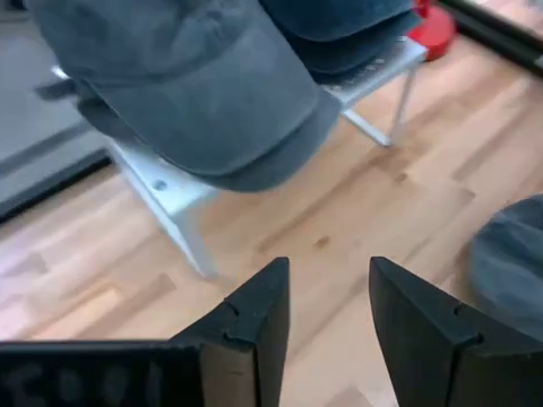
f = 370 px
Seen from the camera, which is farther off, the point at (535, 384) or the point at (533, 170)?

point at (533, 170)

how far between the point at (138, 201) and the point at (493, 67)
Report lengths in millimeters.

669

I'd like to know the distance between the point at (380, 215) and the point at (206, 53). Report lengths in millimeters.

329

